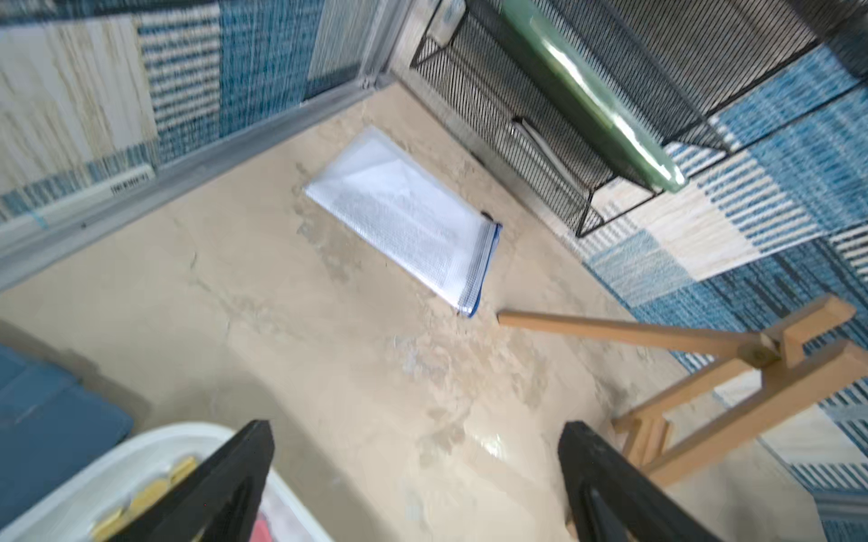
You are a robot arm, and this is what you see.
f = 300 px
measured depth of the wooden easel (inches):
8
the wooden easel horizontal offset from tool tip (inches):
right 9
